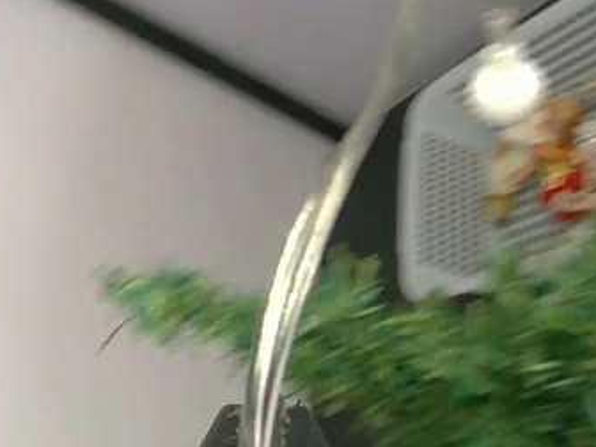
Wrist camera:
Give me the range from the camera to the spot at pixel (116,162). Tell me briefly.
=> Estimated at 89.3 cm.
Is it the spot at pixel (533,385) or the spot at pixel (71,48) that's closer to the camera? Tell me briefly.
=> The spot at pixel (533,385) is nearer.
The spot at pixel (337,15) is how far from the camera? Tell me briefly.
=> I'd estimate 97.0 cm.
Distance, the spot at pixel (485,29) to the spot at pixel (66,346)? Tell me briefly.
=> I get 67.9 cm.
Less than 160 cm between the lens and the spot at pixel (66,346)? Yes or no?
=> Yes.
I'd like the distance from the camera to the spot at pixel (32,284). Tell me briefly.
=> About 76.8 cm from the camera.
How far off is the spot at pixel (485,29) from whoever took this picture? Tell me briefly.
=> Roughly 95.5 cm from the viewpoint.
